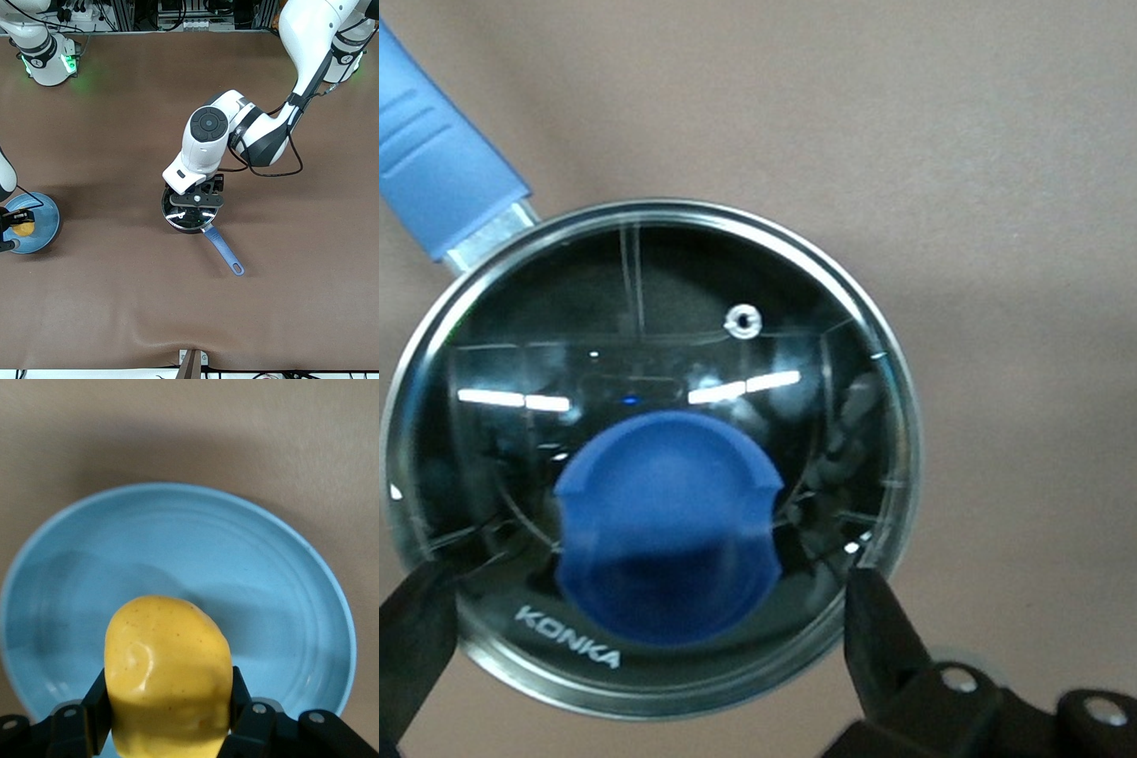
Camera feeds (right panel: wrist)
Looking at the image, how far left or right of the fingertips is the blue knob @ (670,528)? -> Probably 0.5 cm to the right.
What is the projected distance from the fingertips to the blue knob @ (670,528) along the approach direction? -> 0.7 cm.
